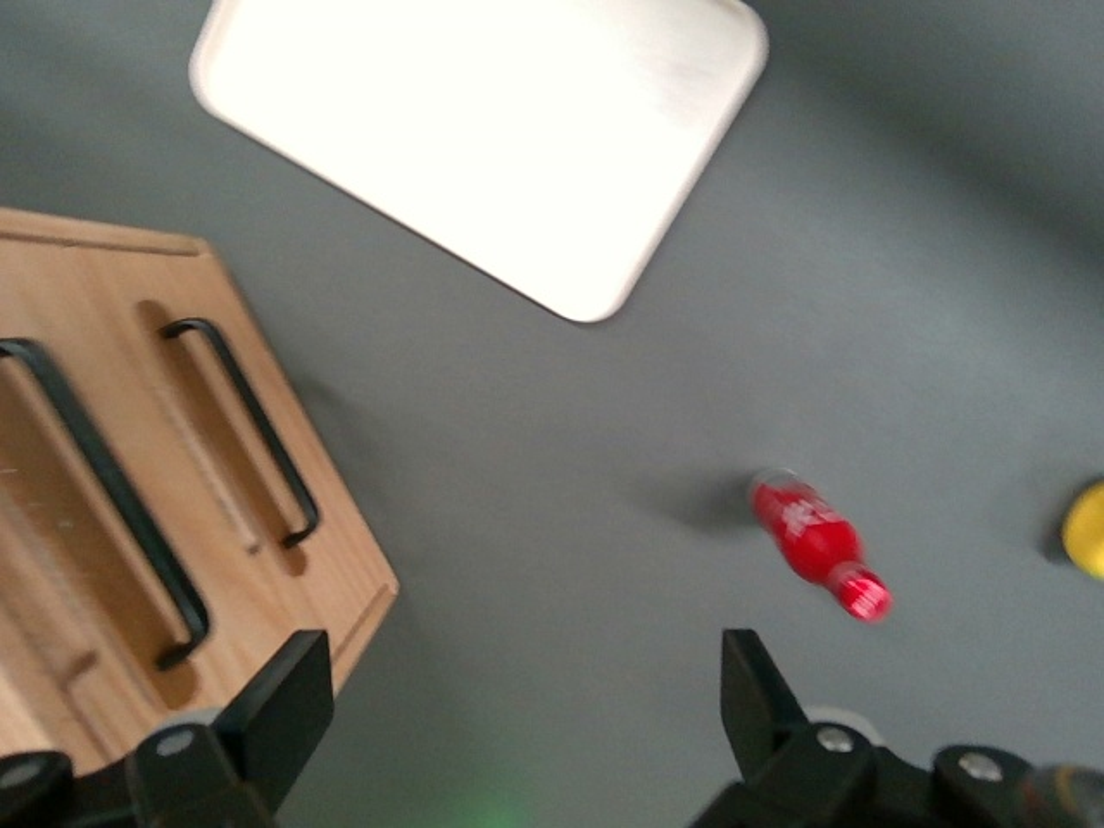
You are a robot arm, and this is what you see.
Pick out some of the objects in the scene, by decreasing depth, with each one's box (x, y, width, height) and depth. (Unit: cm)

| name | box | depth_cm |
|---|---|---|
| white rectangular tray | [191, 0, 575, 321] | 52.5 |
| red soda bottle | [749, 469, 143, 154] | 45.6 |
| wooden cabinet | [0, 210, 397, 561] | 37.3 |

